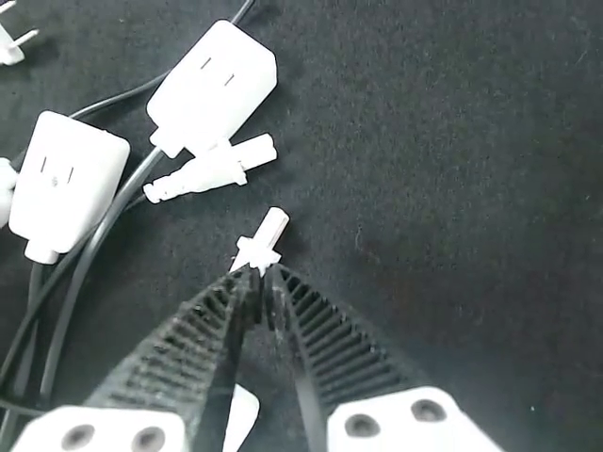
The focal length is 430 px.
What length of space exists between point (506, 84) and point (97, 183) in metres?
0.167

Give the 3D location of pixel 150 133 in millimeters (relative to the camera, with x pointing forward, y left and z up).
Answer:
(181, 62, 37)

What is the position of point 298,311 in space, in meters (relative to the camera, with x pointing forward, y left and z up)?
(0.109, -0.001, -0.023)

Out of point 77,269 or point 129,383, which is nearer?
point 129,383

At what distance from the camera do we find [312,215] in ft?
0.570

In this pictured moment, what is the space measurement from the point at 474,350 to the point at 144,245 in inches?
5.36

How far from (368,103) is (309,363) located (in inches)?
4.79

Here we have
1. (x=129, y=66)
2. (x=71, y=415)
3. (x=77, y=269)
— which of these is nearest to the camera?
(x=71, y=415)

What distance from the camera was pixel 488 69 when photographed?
17.9 cm

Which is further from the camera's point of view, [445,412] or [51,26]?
[51,26]

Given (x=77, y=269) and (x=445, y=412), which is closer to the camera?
(x=445, y=412)

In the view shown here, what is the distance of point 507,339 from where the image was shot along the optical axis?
0.164 m

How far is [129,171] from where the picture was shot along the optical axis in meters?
0.179

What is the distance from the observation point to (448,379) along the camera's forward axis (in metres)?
0.163

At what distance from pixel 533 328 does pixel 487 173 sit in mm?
62

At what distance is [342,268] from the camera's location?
0.170 meters

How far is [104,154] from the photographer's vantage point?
0.525 feet

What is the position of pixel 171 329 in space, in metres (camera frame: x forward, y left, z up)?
(0.098, 0.029, -0.025)

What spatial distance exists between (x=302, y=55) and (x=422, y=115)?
0.186 feet

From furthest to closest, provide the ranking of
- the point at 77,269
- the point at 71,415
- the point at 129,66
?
the point at 129,66, the point at 77,269, the point at 71,415

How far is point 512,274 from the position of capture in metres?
0.167

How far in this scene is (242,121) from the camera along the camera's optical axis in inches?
6.80

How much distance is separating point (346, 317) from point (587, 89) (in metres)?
0.151
